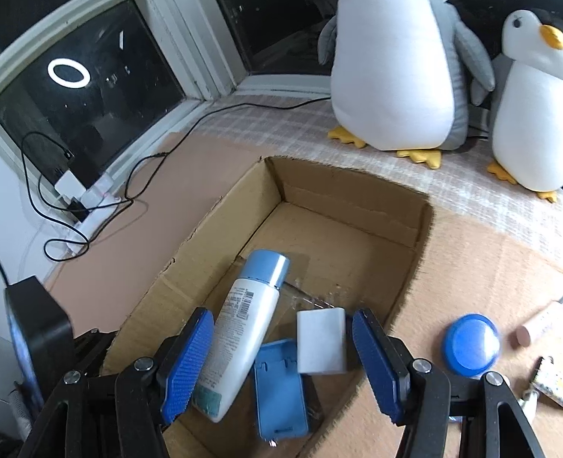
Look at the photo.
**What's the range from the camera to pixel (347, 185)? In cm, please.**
21.9 cm

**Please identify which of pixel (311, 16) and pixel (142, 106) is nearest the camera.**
pixel (311, 16)

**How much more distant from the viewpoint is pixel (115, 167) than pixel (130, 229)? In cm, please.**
10.3 cm

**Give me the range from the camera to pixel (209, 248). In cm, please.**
23.4 cm

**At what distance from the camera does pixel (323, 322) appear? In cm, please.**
17.8 cm

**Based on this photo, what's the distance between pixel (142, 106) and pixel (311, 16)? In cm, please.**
38.9 cm

